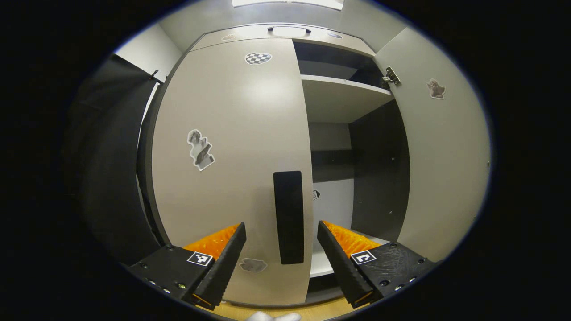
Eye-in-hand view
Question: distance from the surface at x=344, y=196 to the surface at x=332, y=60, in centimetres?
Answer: Around 51.1 cm, point to point.

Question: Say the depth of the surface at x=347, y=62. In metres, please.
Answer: 0.277 m, roughly.

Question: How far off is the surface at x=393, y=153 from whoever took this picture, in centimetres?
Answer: That's 27.1 cm.

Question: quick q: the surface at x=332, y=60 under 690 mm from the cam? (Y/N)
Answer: Y

